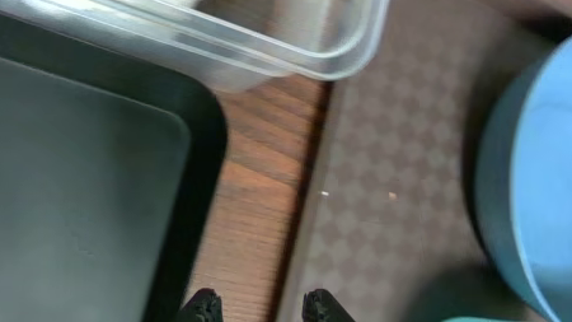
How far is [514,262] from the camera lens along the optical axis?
9.47 inches

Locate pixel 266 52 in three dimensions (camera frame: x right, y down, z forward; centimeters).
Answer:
(-0.6, -3.3, 12.7)

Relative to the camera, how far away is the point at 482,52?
290 millimetres

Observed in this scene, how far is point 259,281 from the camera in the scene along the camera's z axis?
22.5 centimetres

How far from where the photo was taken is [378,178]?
25.4cm

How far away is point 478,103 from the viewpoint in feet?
0.943

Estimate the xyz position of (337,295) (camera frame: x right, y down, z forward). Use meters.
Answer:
(0.029, 0.078, 0.241)

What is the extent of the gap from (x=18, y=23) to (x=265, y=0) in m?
0.121

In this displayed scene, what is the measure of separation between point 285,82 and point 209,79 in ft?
0.168

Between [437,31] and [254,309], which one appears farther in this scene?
[437,31]

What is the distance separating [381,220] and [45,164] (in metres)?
0.187

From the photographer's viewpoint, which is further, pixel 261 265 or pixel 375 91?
pixel 375 91

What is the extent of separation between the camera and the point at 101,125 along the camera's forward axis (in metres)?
0.194

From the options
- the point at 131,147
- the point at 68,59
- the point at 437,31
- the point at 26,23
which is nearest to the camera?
the point at 26,23

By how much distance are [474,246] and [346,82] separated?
0.464ft

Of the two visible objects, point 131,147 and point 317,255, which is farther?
point 317,255

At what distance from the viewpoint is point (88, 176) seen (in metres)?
0.191

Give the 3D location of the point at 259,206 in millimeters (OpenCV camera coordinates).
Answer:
(-15, 25, 227)

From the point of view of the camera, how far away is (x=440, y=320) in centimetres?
26.9

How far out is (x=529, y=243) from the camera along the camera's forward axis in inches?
11.75

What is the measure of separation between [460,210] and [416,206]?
36 mm

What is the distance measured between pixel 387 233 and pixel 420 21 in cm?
13.7

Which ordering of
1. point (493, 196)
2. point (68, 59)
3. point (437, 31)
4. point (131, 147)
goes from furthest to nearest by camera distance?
point (437, 31) → point (493, 196) → point (131, 147) → point (68, 59)
